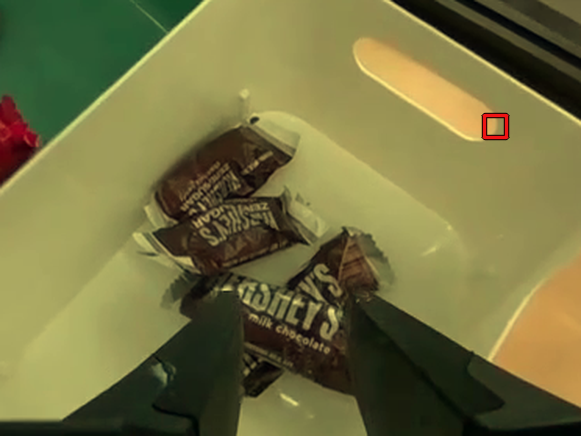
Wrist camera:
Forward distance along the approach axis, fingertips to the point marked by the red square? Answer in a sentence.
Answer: I'd say 80 millimetres.
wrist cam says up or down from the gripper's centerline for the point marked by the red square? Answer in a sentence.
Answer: It has to go up to point at the point marked by the red square.
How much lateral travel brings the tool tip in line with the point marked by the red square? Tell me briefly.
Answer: Approximately 70 millimetres right.
